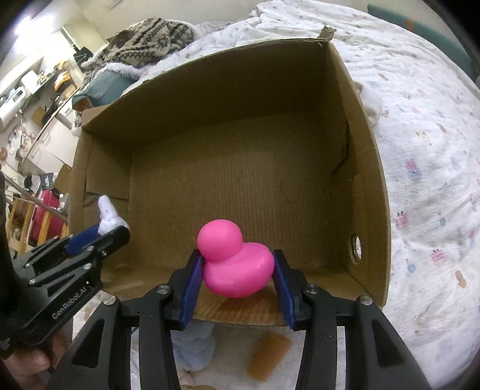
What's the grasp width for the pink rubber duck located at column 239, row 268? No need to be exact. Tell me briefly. Around 3 centimetres across.
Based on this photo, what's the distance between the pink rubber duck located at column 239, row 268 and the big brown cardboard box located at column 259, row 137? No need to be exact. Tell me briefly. About 15 centimetres, straight-line.
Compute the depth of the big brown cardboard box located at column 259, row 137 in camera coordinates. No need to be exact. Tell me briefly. Depth: 19 centimetres.
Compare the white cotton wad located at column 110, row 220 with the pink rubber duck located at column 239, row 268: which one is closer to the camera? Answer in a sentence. The pink rubber duck is closest.
